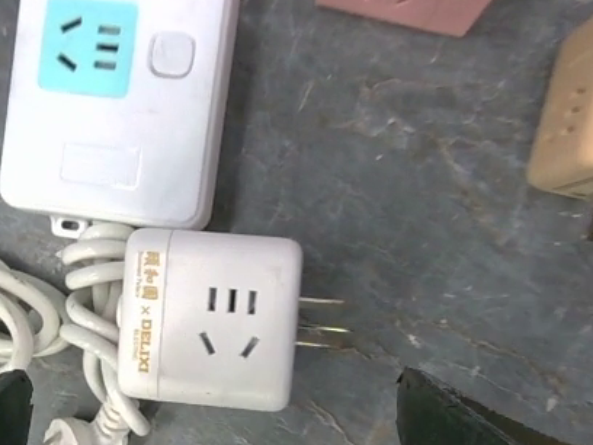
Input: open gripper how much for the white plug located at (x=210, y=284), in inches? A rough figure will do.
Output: 2
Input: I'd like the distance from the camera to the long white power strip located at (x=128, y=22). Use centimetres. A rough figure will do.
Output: 22
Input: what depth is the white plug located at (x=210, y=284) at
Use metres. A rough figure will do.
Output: 0.20
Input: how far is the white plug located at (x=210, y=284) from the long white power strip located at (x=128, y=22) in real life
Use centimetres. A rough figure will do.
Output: 10
